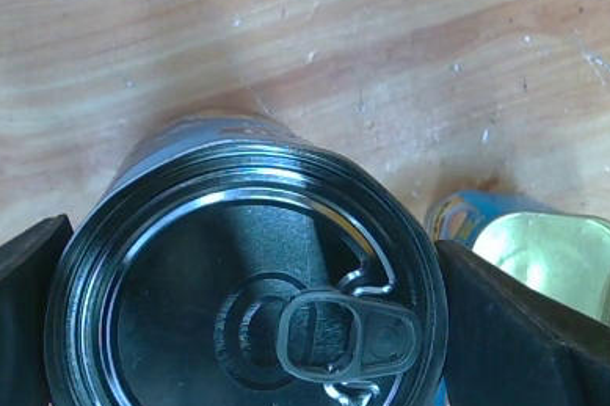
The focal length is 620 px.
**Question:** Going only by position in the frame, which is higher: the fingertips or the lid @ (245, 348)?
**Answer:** the fingertips

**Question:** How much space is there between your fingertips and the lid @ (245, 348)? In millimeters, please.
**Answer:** 29

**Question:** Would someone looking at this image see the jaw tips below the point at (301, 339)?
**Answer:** no

